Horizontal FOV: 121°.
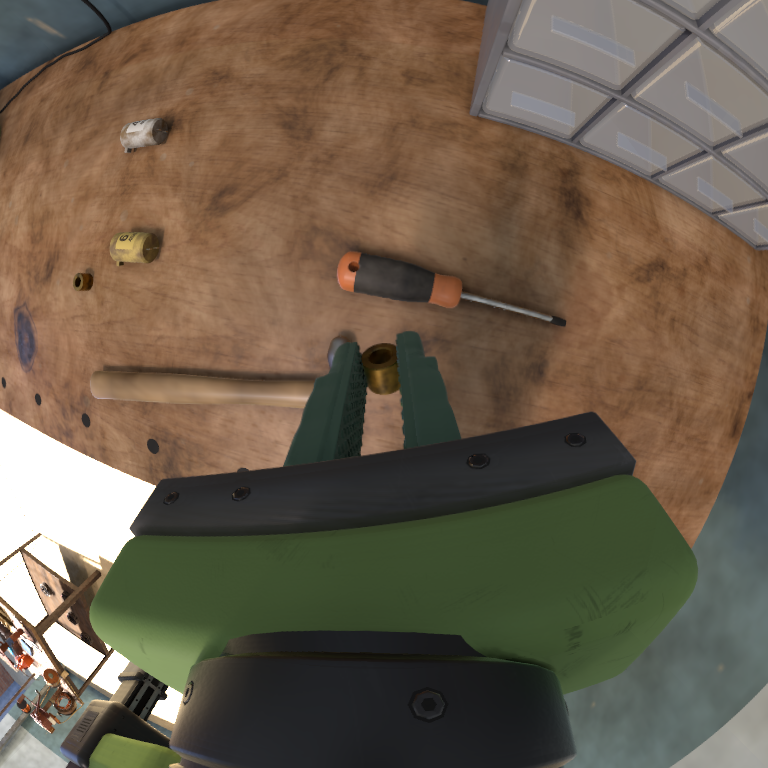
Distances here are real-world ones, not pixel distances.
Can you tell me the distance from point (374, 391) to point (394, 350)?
2.4cm

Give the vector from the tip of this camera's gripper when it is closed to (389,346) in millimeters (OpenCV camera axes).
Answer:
(4, -6, 0)

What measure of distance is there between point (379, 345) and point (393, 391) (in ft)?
0.08

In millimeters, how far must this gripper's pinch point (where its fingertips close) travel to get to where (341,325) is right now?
138

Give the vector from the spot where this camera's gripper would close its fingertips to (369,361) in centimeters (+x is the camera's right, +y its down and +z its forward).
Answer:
(-0.6, 0.2, -0.6)

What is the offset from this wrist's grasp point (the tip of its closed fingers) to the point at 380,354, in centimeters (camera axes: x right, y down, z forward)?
(-0.1, -0.2, 0.3)

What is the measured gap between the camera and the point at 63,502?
147.1cm

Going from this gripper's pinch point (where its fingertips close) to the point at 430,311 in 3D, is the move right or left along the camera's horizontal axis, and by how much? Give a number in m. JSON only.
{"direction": "right", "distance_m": 0.041}

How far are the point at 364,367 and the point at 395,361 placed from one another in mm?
16

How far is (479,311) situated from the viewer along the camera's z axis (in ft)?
1.00

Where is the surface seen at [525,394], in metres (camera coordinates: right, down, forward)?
(0.130, 0.010, 0.316)

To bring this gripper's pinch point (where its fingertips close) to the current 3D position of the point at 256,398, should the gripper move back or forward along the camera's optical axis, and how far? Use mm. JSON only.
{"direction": "forward", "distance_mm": 123}

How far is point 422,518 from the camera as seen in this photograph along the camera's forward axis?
0.198 feet

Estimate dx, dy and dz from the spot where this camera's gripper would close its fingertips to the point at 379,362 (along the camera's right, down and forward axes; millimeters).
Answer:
(-1, 2, 6)

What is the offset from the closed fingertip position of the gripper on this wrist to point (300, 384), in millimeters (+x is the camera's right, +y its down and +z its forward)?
(-70, 13, 121)

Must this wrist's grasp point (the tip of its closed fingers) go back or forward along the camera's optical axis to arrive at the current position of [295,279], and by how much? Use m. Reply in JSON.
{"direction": "forward", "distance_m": 0.121}

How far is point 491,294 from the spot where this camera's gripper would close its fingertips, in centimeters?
16.2

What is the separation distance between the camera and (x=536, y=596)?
39mm

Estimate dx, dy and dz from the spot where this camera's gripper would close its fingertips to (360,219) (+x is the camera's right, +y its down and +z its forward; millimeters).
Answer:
(-19, -130, 108)

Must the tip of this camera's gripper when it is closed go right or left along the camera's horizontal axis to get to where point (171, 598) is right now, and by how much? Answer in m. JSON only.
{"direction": "left", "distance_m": 0.035}
